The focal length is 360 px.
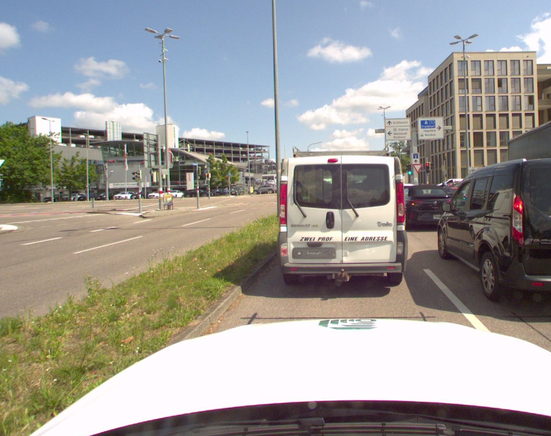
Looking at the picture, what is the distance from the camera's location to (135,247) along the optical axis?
1077 centimetres

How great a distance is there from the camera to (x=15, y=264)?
9518mm

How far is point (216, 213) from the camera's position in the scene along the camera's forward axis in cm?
2239

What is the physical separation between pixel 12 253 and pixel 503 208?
1255 cm

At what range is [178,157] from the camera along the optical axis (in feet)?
258

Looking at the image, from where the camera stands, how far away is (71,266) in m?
8.63

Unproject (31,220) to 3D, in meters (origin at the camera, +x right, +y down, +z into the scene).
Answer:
(-17.29, -0.03, 30.16)

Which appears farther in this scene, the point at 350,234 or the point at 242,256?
the point at 242,256

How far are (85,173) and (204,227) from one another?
52.2 meters

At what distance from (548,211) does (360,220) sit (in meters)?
2.31

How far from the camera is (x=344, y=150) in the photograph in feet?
16.2

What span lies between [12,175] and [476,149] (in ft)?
253

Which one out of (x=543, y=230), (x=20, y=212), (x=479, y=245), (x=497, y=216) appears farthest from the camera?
(x=20, y=212)

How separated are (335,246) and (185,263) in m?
2.99

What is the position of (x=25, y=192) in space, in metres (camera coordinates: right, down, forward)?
(-38.84, -4.51, 65.67)

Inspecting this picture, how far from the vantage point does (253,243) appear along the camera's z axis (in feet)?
26.2

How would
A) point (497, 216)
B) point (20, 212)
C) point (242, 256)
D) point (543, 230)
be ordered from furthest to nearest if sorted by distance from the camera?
point (20, 212), point (242, 256), point (497, 216), point (543, 230)

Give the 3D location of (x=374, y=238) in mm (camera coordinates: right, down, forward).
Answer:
(1386, 281, 4728)

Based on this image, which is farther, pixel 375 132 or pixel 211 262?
pixel 375 132

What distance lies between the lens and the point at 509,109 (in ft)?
200

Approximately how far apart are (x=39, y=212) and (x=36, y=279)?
125 ft

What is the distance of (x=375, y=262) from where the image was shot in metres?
4.86

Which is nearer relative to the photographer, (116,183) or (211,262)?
(211,262)
